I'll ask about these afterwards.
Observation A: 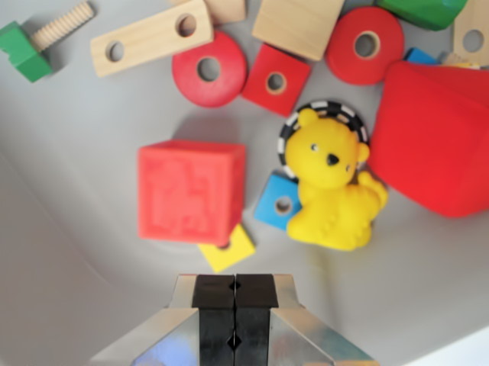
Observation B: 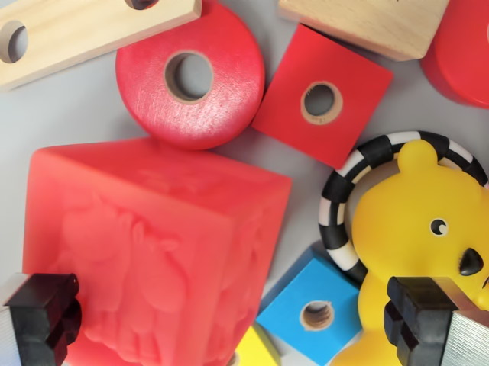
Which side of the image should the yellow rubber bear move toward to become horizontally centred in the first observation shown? Left
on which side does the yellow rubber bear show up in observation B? Right
